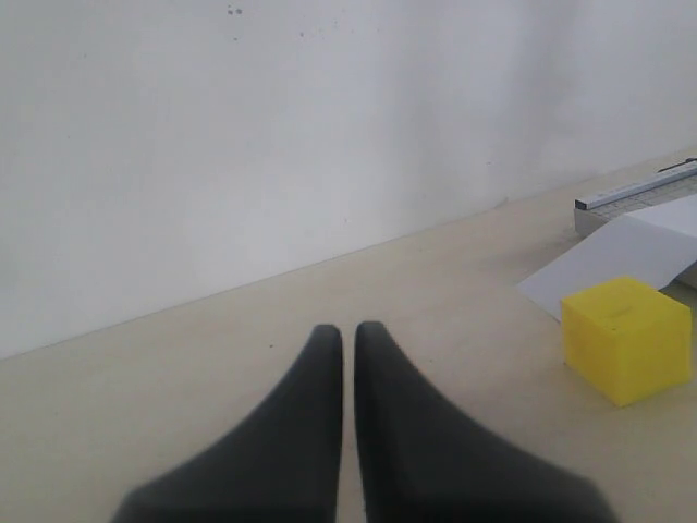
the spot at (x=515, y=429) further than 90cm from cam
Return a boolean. false
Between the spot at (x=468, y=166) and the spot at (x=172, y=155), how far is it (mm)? 384mm
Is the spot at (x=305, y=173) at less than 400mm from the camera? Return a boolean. false
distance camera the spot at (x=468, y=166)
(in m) 0.715m
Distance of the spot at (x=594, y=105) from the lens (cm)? 72.6cm
